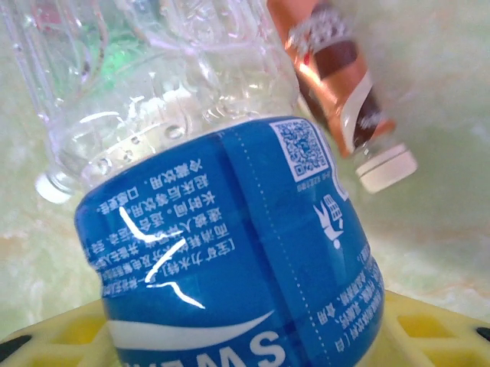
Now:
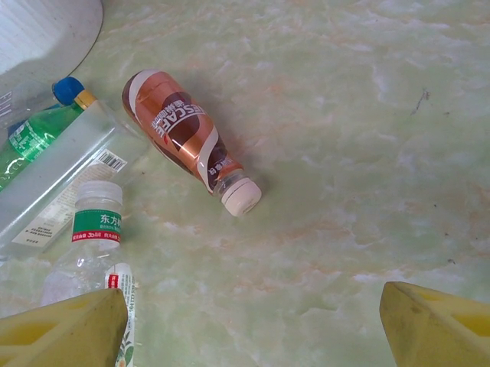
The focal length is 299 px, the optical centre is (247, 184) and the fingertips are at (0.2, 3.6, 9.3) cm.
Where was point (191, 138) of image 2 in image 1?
[336, 72]
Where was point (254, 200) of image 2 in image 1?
[399, 180]
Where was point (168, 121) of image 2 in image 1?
[318, 36]
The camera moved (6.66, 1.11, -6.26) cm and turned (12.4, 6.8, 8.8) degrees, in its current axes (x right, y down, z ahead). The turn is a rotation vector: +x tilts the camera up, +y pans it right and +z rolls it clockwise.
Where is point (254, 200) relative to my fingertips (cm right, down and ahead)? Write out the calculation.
Match in image 1: (399, 180)
Lens distortion: small
Corrected for the turn = (399, 180) rotated by (-12.4, -6.8, -8.8) degrees = (361, 224)
Disparity in x = 361 - 254 = 107 px
Pixels from centre = 361 - 247 = 114 px
Depth = (focal length · move right - pixels from centre · move ahead) / disparity = (299 · 6.66 - 114 · (-6.26)) / 107 = (1991.34 - (-713.64)) / 107 = 2704.98 / 107 = 25.3 cm
Right of the camera = (x - centre x) · depth / focal length = (254 - 247) · 25.3 / 299 = 0.6 cm
Down from the camera = (y - centre y) · depth / focal length = (200 - 184) · 25.3 / 299 = 1.4 cm
From the fingertips = (right, down, depth) - fingertips = (0.6, 1.4, 25.3) - (0.2, 3.6, 9.3) = (0.4, -2.2, 16.0) cm
Between the fingers? no
